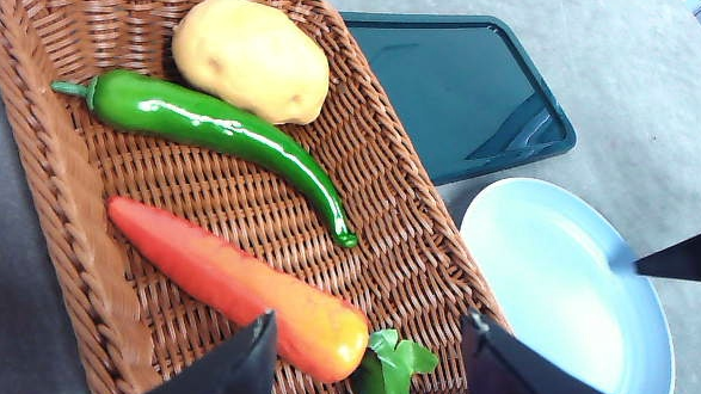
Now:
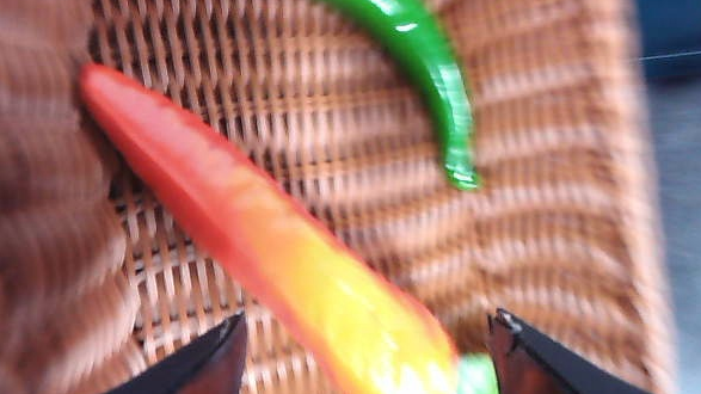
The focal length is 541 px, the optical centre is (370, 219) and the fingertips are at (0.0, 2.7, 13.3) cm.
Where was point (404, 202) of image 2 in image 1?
[316, 262]
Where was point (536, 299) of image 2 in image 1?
[420, 301]
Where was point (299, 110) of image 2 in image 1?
[236, 217]
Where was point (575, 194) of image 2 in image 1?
[416, 226]
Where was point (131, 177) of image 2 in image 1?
[141, 264]
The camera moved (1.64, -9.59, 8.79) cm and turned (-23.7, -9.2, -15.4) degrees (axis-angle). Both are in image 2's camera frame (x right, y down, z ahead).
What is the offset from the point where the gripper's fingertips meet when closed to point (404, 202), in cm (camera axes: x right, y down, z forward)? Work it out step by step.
Same point in image 1: (316, 262)
Lens distortion: small
With the camera's turn undone = (316, 262) rotated by (23.7, 9.2, 15.4) degrees = (424, 29)
Disparity in y = 29 − 202 = -173 px
Pixels from centre = 29 − 219 = -190 px
Depth = (focal length × move down − pixels from centre × move ahead) / disparity = (541 × (-9.59) − (-190) × 8.79) / (-173) = (-5188.19 − (-1670.1)) / (-173) = -3518.09 / (-173) = 20.3 cm
Right of the camera = (x − centre x) × depth / focal length = (404 − 370) × 20.3 / 541 = 1.3 cm
Down from the camera = (y − centre y) × depth / focal length = (202 − 219) × 20.3 / 541 = -0.6 cm
Offset = (right, down, depth) − fingertips = (1.3, -0.6, 20.3) − (0.0, 2.7, 13.3) = (1.3, -3.3, 7.0) cm
Between the fingers? no
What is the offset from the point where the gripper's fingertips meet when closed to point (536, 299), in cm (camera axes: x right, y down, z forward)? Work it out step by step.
Same point in image 1: (420, 301)
Lens distortion: small
With the camera's turn undone = (420, 301) rotated by (23.7, 9.2, 15.4) degrees = (518, 98)
Disparity in y = 98 − 299 = -201 px
Pixels from centre = 98 − 219 = -121 px
Depth = (focal length × move down − pixels from centre × move ahead) / disparity = (541 × (-9.59) − (-121) × 8.79) / (-201) = (-5188.19 − (-1063.59)) / (-201) = -4124.6 / (-201) = 20.5 cm
Right of the camera = (x − centre x) × depth / focal length = (536 − 370) × 20.5 / 541 = 6.3 cm
Down from the camera = (y − centre y) × depth / focal length = (299 − 219) × 20.5 / 541 = 3.0 cm
Offset = (right, down, depth) − fingertips = (6.3, 3.0, 20.5) − (0.0, 2.7, 13.3) = (6.3, 0.3, 7.2) cm
Between the fingers? no
